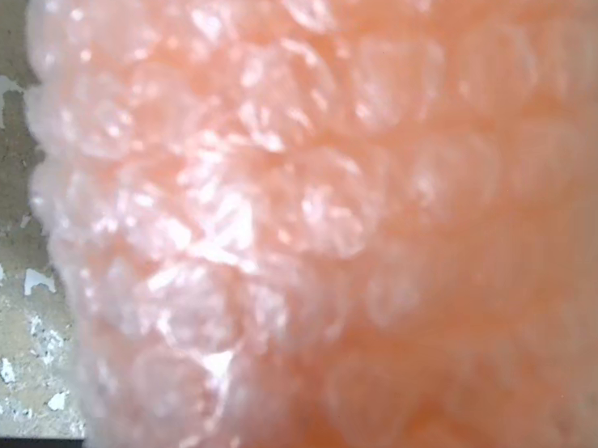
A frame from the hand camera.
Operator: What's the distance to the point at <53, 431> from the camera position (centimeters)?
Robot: ~21 cm
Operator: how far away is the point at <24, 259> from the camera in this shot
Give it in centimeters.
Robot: ~21 cm
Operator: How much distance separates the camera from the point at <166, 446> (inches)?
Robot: ~3 in
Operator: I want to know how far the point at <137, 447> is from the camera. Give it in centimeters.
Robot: ~8 cm
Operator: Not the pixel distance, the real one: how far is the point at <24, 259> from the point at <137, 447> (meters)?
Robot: ~0.14 m
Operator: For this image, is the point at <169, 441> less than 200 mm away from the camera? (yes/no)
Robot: Yes
